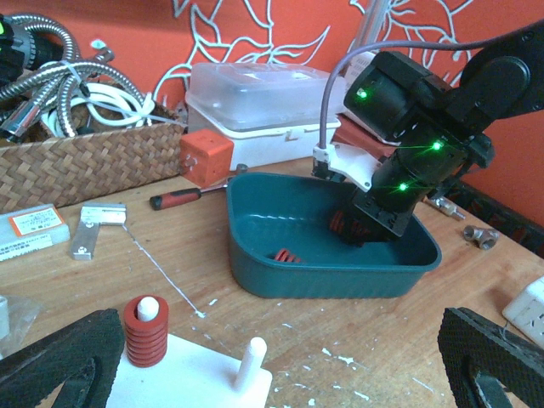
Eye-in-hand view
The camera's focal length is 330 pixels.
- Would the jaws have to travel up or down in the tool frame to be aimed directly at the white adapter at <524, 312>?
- Down
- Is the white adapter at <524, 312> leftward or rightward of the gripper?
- Right
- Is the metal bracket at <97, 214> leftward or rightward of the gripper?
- Left
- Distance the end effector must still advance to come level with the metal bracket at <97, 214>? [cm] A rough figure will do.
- Approximately 26 centimetres
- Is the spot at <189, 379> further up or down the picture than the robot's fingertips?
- Down
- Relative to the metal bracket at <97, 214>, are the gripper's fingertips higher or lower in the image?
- Lower
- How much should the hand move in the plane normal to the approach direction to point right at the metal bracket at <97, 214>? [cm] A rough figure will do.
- 21 centimetres left; 9 centimetres down
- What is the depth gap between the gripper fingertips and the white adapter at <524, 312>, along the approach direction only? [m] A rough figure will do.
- Approximately 0.23 metres
